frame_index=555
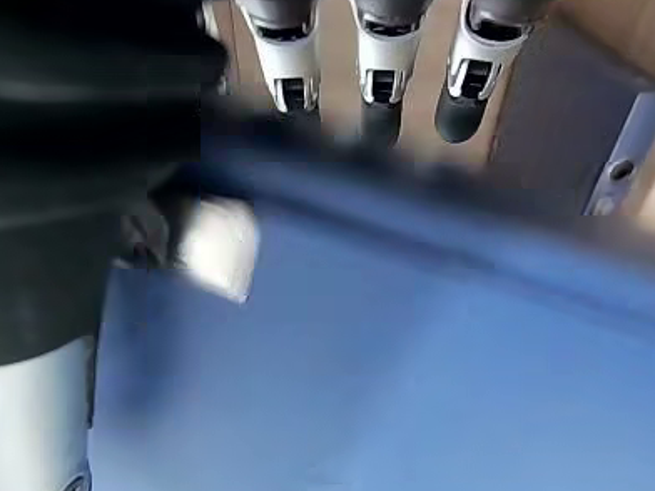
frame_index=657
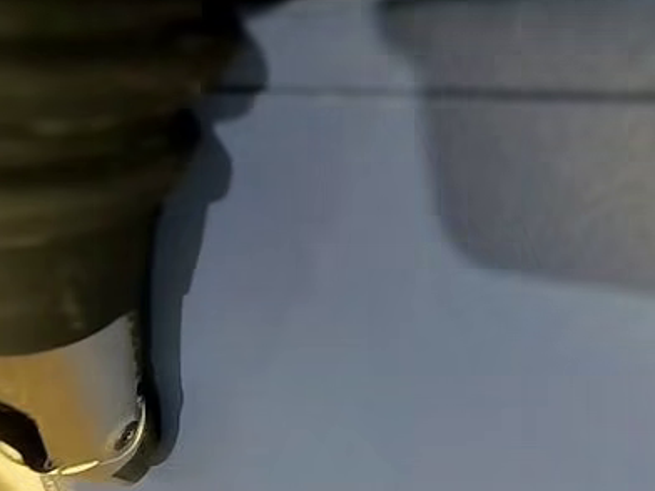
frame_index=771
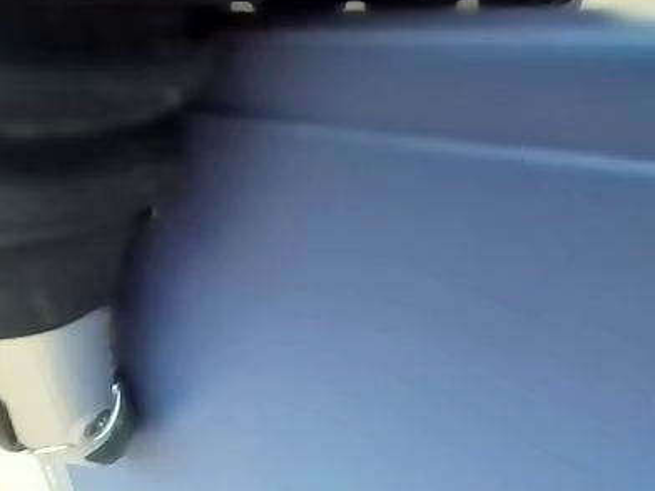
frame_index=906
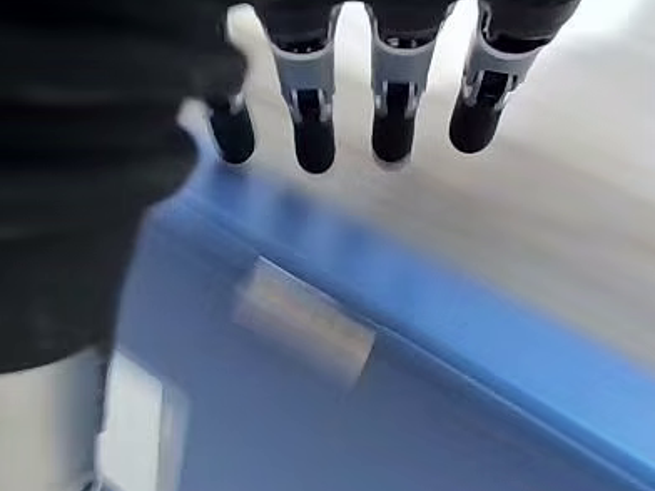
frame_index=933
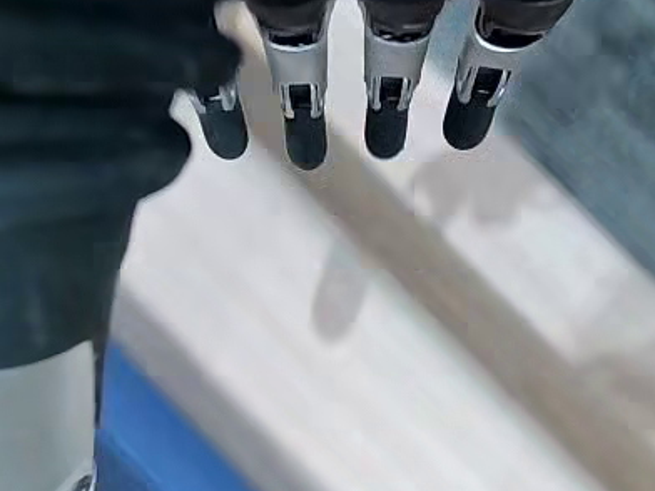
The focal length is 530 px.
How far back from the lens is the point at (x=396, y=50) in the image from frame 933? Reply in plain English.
150mm.

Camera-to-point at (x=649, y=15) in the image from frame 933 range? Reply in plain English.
566mm from the camera.

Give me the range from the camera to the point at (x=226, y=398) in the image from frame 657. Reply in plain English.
Somewhere near 92mm.

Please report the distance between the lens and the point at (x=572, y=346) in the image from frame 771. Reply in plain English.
Looks like 66mm.

